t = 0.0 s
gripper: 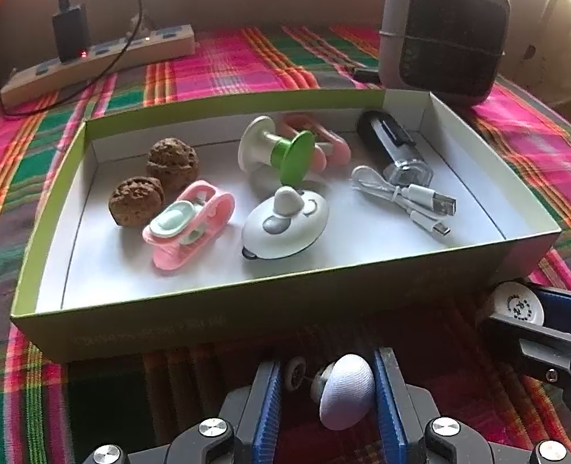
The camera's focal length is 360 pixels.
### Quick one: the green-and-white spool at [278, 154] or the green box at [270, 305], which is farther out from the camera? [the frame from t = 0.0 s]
The green-and-white spool

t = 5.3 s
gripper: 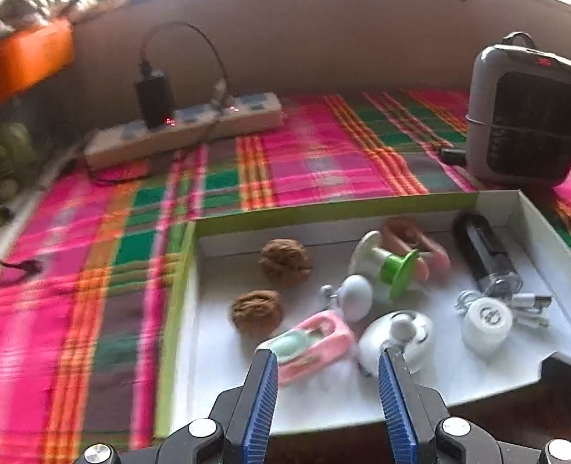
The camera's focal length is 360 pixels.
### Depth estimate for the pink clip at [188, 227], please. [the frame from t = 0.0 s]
15.2 cm

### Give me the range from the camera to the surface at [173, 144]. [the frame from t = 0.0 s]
18.0 cm

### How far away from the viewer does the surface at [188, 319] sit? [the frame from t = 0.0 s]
11.7 cm

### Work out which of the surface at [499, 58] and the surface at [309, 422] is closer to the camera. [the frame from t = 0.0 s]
The surface at [309, 422]

